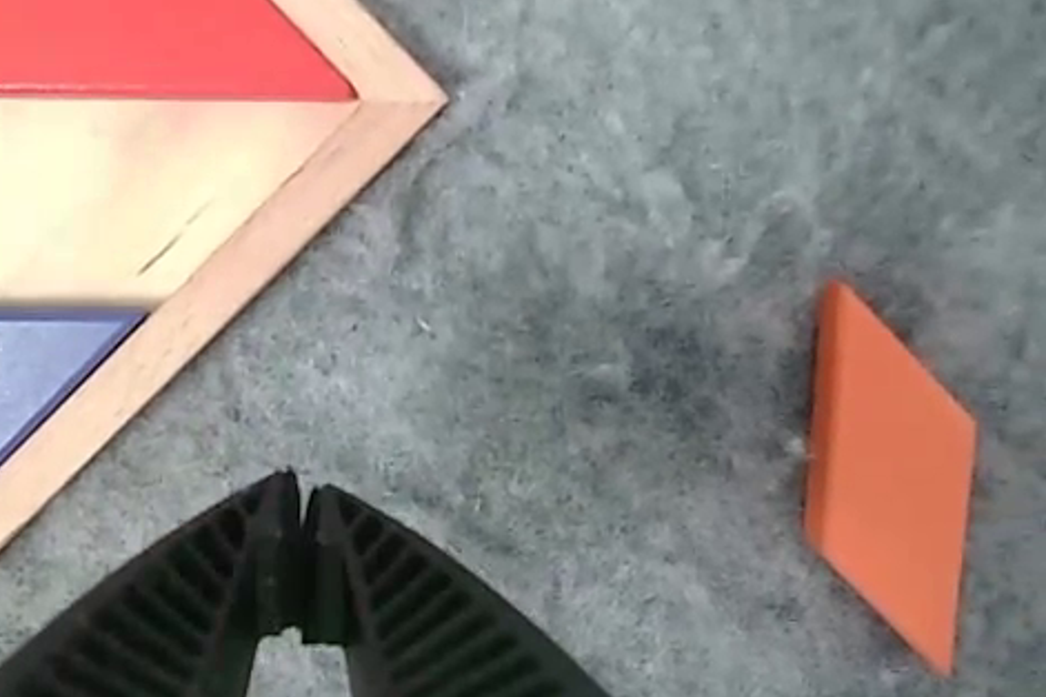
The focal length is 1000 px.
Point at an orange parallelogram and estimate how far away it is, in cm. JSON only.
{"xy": [891, 471], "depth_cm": 17.5}
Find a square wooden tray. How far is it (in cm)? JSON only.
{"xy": [205, 294], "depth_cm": 16.9}
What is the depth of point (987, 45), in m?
0.172
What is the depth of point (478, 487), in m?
0.182
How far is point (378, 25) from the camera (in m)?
0.162
